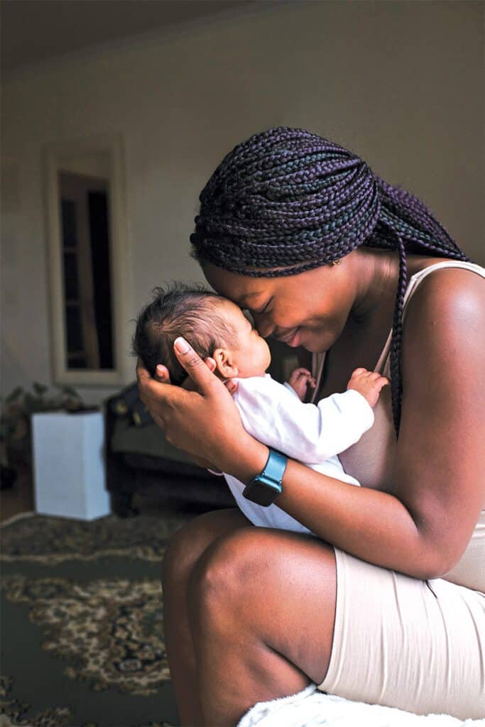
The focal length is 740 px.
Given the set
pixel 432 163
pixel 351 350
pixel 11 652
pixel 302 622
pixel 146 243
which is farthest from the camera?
pixel 146 243

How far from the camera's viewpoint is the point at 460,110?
148 inches

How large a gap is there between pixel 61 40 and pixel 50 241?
1.38 meters

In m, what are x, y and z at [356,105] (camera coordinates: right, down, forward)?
(0.63, -1.43, 4.10)

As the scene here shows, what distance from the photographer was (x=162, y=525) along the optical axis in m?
3.80

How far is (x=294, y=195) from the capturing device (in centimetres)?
110

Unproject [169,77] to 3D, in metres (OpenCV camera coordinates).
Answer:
(-0.48, -1.88, 4.84)

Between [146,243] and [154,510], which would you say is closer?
[154,510]

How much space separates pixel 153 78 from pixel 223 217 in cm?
418

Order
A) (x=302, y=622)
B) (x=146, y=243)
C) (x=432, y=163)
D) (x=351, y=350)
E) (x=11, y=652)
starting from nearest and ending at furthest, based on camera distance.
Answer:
(x=302, y=622), (x=351, y=350), (x=11, y=652), (x=432, y=163), (x=146, y=243)

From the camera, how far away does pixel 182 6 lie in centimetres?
445

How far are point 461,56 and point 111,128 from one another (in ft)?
8.08

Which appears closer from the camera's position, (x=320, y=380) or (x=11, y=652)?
(x=320, y=380)

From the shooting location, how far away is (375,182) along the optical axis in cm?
120

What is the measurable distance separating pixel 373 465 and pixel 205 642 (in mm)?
359

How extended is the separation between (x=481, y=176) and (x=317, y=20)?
1.36m

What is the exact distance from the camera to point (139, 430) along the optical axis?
3.95m

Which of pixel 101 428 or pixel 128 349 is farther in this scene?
pixel 128 349

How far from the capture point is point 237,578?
0.98 metres

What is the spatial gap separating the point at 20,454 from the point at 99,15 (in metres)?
2.95

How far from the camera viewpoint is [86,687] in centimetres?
214

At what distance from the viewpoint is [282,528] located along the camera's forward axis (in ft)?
3.81

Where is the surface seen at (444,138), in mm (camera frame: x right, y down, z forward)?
(1049, -1165, 3822)
